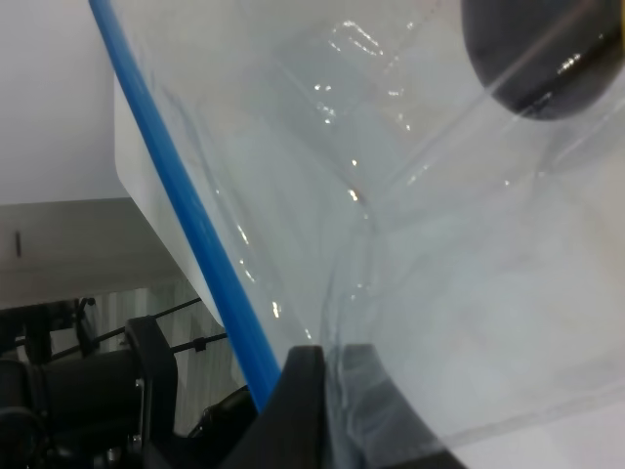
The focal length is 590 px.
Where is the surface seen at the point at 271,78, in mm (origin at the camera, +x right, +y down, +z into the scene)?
(-28, -115, 427)

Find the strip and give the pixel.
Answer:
(185,225)

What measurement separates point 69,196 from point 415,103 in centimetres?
87.1

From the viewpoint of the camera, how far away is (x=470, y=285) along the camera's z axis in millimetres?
287

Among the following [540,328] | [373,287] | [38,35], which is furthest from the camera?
[38,35]

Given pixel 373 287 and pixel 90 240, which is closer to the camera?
pixel 373 287

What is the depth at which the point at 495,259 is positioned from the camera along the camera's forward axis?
0.28 m

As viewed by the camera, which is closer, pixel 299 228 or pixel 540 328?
pixel 540 328

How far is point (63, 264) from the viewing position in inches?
71.93

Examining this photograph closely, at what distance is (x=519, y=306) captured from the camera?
265 mm

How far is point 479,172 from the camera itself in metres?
0.28

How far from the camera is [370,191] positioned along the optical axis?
0.35m

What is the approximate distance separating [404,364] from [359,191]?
0.348ft

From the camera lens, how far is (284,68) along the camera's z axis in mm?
414

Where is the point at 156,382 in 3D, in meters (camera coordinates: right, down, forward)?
(-0.163, 0.153, 0.627)

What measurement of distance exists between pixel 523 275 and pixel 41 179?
3.033 ft

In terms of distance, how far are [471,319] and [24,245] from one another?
1727 millimetres

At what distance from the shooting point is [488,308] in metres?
0.28
